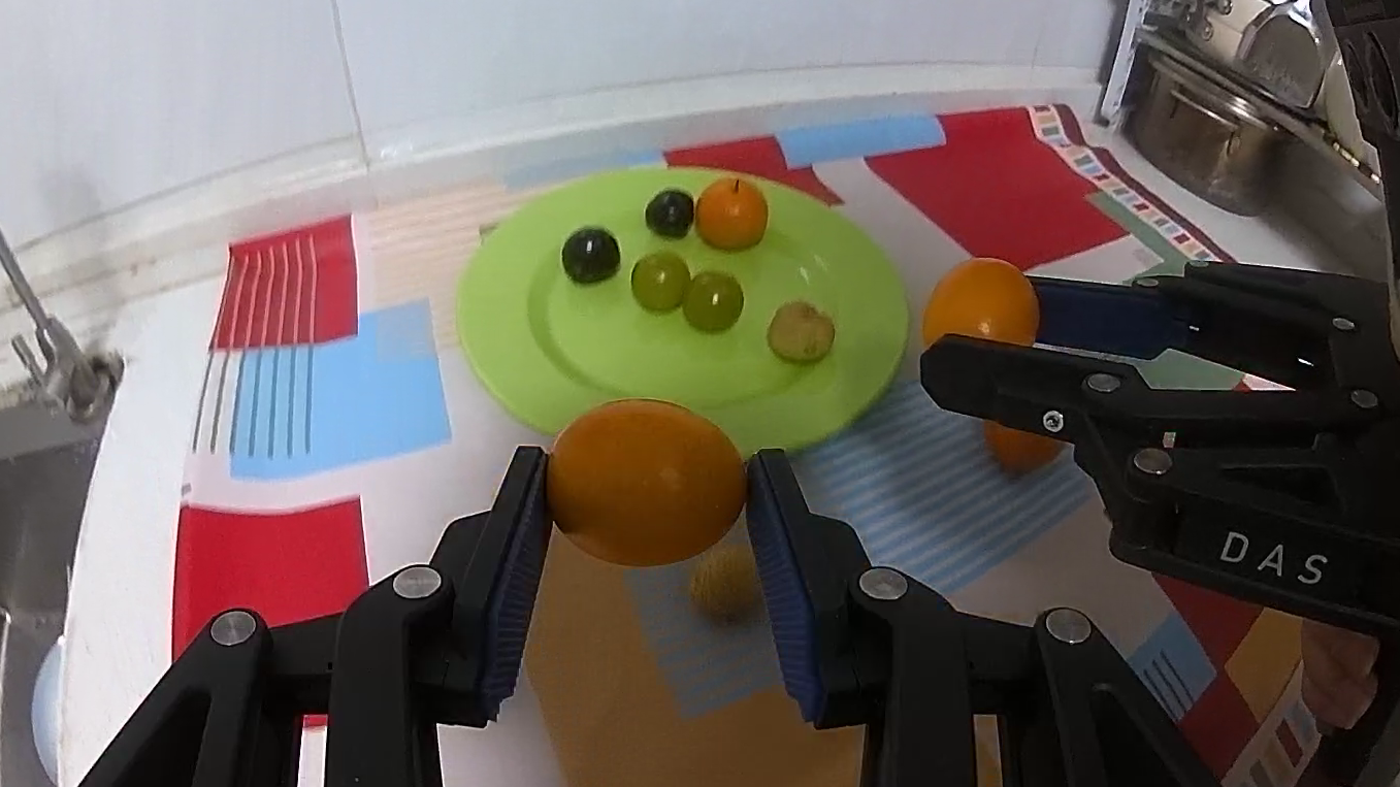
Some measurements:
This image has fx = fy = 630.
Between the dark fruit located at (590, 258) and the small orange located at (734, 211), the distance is 8.1 cm.
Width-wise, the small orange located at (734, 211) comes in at 3.9 cm.
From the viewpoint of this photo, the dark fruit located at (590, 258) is 31.6 cm away.
